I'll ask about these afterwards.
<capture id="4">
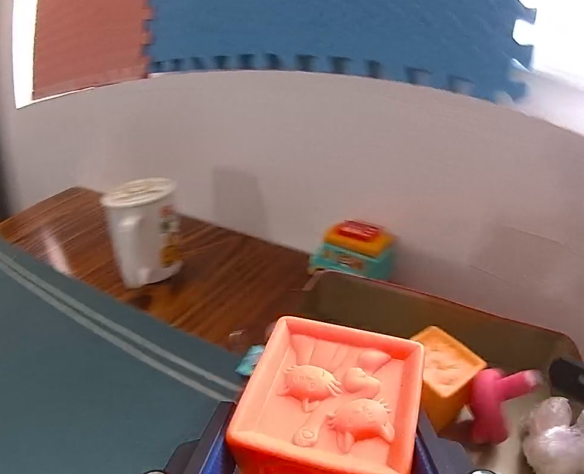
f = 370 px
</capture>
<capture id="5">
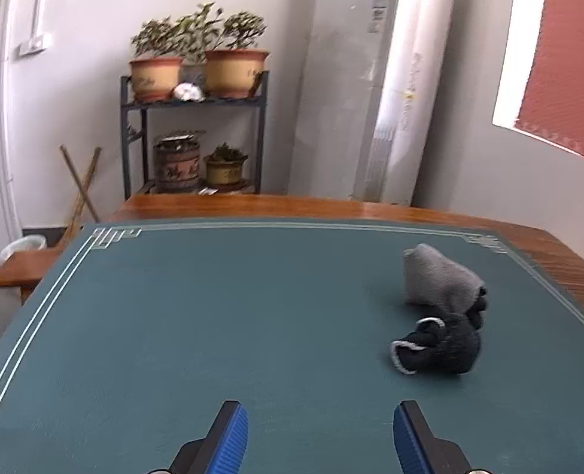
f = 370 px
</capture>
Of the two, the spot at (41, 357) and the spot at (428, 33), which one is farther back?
The spot at (428, 33)
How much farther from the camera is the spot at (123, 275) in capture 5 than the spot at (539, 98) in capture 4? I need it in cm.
11.7 cm
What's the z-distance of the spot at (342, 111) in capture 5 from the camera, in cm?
132.9 cm
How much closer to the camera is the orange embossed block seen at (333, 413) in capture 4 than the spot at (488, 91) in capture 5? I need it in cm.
99.5 cm
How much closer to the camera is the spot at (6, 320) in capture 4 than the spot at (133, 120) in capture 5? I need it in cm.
126.6 cm
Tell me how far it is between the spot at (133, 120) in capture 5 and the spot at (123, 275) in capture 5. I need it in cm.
144.2 cm
